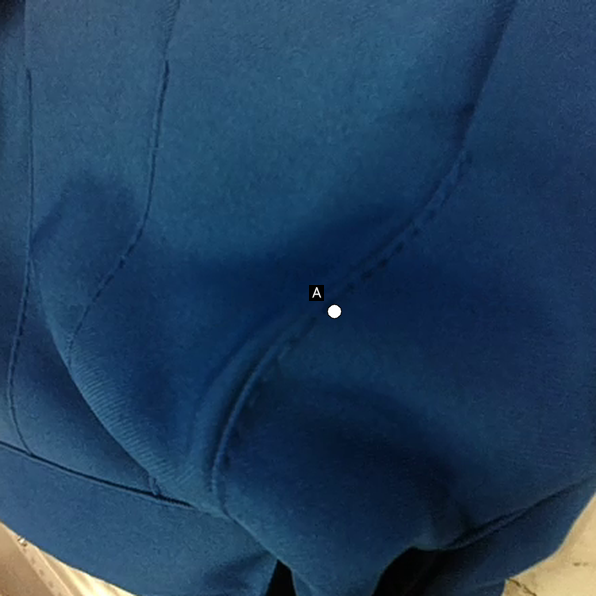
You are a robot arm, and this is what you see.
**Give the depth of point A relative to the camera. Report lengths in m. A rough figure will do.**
0.07 m

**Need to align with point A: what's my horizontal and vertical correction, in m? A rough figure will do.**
right by 0.00 m, then up by 0.06 m

